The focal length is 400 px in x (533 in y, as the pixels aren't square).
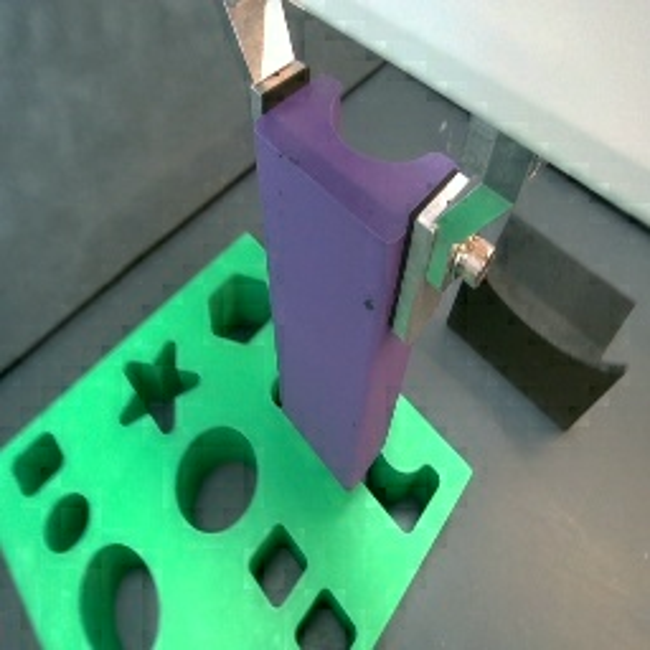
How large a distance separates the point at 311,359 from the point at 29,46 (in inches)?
12.86

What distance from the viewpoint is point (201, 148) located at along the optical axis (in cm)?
41.6

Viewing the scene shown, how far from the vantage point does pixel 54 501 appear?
9.50 inches

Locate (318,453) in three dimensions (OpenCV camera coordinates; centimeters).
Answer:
(0.1, 5.5, 23.1)

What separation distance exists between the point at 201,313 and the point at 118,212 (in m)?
0.141

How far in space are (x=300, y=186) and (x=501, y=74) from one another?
67mm

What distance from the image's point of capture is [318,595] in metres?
0.227

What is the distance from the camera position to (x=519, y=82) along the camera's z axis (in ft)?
0.213

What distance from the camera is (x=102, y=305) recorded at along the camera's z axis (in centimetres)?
36.5

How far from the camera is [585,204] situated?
43.7 cm

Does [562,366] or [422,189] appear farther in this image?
[562,366]

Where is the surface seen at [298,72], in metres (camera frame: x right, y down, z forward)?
(-0.006, -0.065, 0.135)

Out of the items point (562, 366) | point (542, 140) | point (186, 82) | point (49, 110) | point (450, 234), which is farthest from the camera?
point (186, 82)

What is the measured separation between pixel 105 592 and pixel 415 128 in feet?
1.536

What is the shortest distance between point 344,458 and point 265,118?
12.9cm

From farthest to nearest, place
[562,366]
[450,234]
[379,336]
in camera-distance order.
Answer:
[562,366], [379,336], [450,234]

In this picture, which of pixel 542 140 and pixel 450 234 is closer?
pixel 542 140

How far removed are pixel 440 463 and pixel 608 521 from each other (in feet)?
0.477

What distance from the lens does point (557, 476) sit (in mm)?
306

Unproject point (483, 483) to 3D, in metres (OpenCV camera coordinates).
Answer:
(0.127, 0.089, 0.302)

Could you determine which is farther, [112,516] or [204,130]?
[204,130]

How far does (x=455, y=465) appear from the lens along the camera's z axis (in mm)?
257

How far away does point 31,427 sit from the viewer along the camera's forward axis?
0.262 metres
